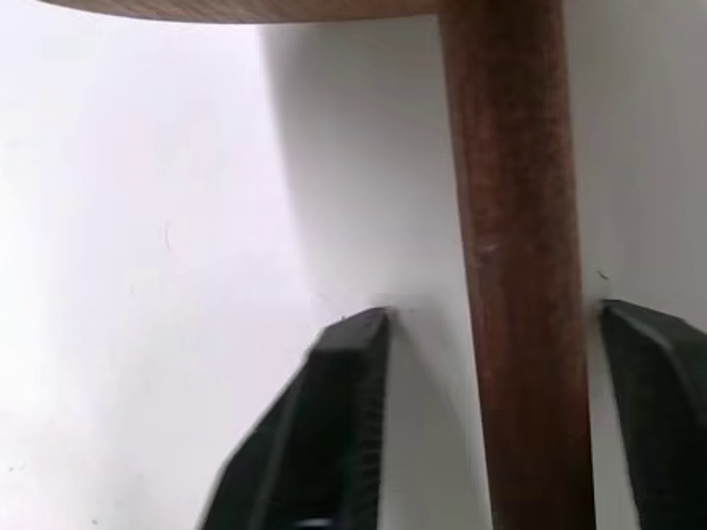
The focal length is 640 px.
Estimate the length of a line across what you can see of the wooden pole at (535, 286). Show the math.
Physical span ~ 1.2 cm
Endpoints: (470, 292), (579, 283)
Apparent span = sqrt((579 - 470)**2 + (292 - 283)**2) = 109 px
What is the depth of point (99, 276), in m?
0.11
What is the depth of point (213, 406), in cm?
10.7
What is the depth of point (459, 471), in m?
0.10
